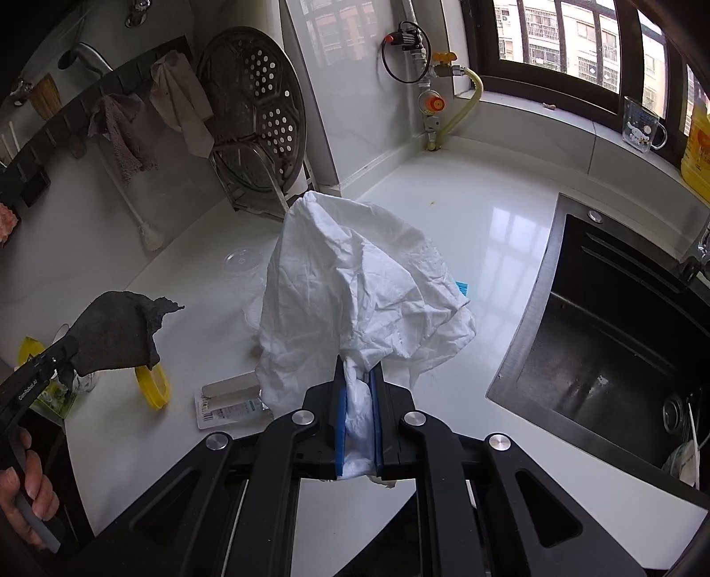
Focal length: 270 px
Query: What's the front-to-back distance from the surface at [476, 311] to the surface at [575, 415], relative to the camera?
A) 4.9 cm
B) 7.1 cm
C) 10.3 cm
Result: A
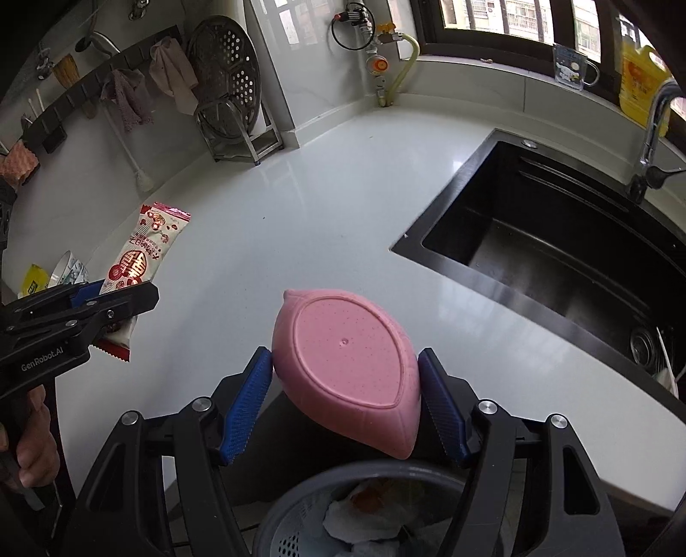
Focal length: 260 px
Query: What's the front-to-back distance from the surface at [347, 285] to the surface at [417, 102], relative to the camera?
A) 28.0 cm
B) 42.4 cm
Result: A
